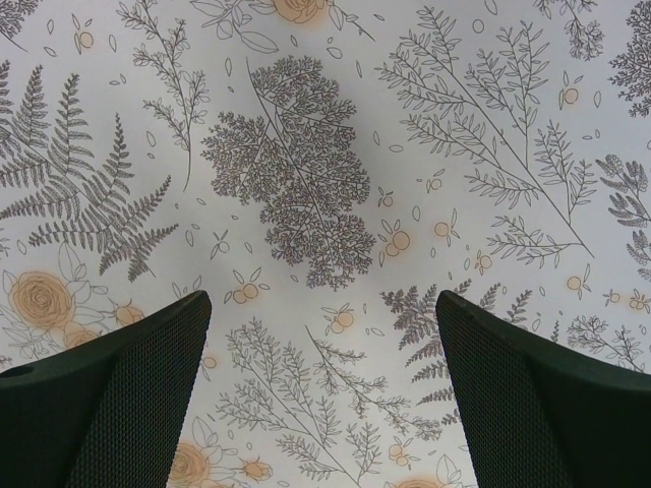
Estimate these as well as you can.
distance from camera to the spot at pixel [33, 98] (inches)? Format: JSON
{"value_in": 8.6}
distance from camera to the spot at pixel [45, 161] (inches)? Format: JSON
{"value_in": 9.0}
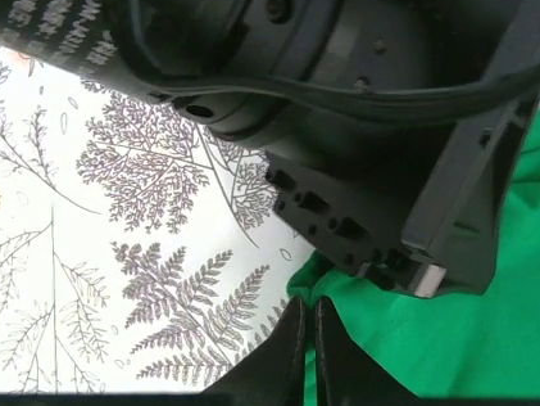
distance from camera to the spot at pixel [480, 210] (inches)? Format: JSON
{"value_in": 6.5}
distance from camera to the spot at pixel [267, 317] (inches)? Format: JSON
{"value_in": 9.0}
